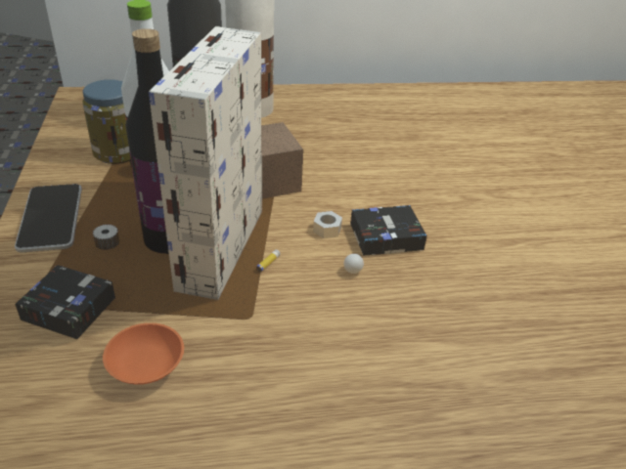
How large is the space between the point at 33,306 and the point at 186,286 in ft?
0.594

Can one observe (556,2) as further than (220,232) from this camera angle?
Yes

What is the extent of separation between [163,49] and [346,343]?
0.869 m

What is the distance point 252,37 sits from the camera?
0.761 m

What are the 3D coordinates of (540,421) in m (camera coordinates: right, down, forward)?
(0.250, 0.206, 0.670)

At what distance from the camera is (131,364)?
27.54 inches

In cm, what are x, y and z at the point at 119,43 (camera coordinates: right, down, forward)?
(-41.3, -40.9, 130.5)

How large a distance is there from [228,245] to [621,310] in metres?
0.531

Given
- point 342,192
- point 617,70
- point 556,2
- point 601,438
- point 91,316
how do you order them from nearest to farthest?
point 601,438, point 91,316, point 342,192, point 556,2, point 617,70

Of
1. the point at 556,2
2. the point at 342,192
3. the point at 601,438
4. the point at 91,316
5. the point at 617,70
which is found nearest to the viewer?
the point at 601,438

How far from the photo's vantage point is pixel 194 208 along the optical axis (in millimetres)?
709

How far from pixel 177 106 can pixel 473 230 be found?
0.514 m

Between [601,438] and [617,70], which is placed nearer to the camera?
[601,438]

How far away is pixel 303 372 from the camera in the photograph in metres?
0.708

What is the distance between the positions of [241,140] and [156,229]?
0.179m

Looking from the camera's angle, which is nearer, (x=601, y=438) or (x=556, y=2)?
(x=601, y=438)

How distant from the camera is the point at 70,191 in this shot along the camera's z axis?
0.957 meters

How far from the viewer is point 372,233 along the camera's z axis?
0.878 metres

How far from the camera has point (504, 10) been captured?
54.10 inches

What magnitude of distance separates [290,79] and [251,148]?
0.627m

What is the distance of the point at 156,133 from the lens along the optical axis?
0.657 metres

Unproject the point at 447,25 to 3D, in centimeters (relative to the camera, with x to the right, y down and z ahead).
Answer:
(30.4, -47.2, 137.9)

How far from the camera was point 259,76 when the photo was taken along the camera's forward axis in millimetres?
807
